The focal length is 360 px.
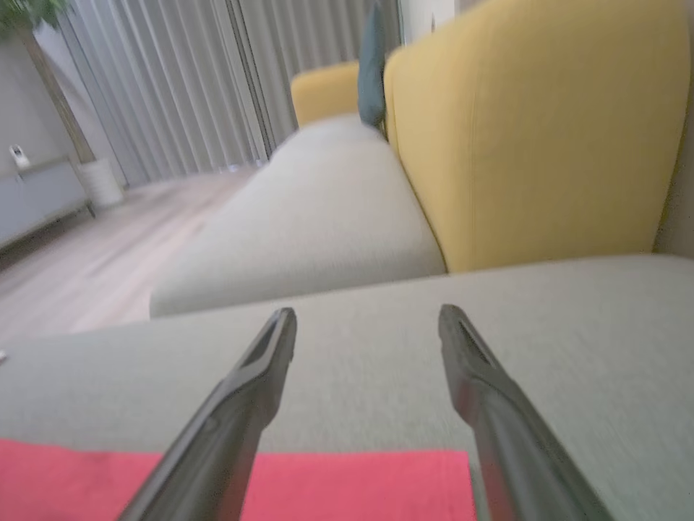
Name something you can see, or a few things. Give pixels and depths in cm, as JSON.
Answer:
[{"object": "red cloth", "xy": [332, 484], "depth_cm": 21.5}]

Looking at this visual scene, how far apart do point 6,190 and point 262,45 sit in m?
2.280

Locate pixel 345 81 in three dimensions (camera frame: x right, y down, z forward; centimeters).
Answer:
(-0.5, -124.9, 258.9)

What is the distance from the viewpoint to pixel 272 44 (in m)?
3.320

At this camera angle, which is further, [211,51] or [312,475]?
[211,51]

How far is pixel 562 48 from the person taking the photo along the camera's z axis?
41.4 cm

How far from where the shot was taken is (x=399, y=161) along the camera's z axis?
129.1 cm

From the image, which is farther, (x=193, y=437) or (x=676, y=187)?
(x=676, y=187)

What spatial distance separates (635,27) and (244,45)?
11.699 ft

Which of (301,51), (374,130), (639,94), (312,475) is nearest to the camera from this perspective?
(312,475)

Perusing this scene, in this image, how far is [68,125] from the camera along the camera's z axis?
2.950 meters

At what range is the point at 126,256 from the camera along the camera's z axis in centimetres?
191.8

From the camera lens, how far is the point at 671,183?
48.6 centimetres

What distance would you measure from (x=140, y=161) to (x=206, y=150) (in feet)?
2.377

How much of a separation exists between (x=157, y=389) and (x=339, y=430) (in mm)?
194

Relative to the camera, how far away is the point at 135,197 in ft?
11.136

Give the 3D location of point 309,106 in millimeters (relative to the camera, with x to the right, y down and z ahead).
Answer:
(-271, -1132, 2723)

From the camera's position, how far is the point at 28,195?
2350 mm
